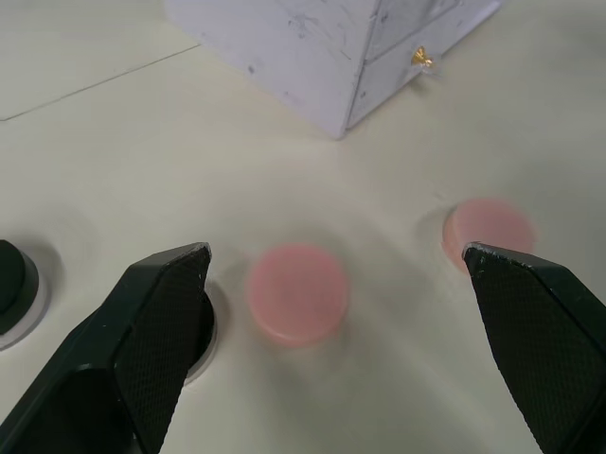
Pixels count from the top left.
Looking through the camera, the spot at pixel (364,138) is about 279mm away.
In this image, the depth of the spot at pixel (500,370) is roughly 83mm.
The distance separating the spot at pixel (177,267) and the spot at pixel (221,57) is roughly 280mm.
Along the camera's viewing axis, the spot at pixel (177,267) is 80mm out.
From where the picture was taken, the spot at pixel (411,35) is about 256mm away.
